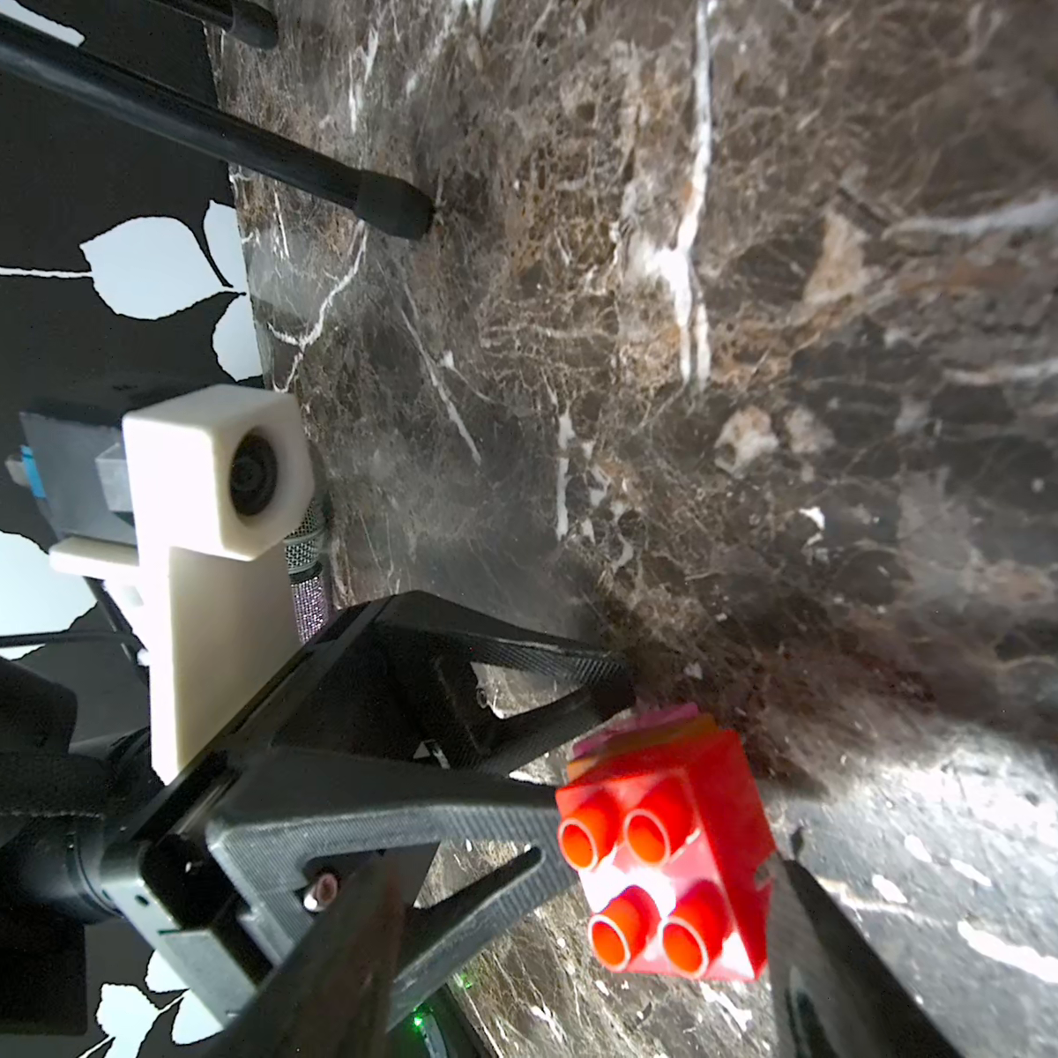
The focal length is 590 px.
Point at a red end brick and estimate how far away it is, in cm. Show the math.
Position in the image: (661, 870)
Opposite edges: (585, 893), (773, 842)
Apparent size = sqrt((773 - 585)^2 + (893 - 842)^2) = 195 px
True size: about 3.8 cm
Depth = focal length * true size / apparent size = 590 * 3.8 / 195 = 11.5 cm
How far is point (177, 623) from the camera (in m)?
0.132
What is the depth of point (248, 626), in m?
0.154
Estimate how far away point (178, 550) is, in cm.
12.6
